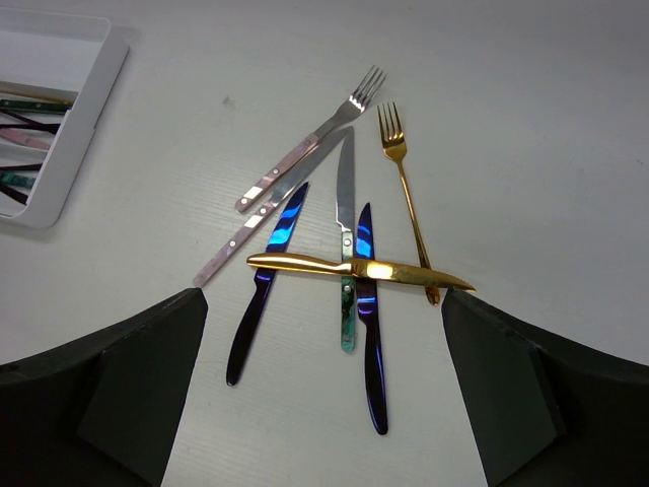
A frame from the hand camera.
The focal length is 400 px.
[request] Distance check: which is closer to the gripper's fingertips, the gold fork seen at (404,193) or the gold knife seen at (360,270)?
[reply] gold knife
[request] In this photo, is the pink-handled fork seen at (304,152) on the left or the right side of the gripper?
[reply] left
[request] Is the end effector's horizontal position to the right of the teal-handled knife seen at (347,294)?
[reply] no
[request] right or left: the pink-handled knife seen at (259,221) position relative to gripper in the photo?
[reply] left
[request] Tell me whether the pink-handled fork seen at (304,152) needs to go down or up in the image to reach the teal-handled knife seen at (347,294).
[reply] down
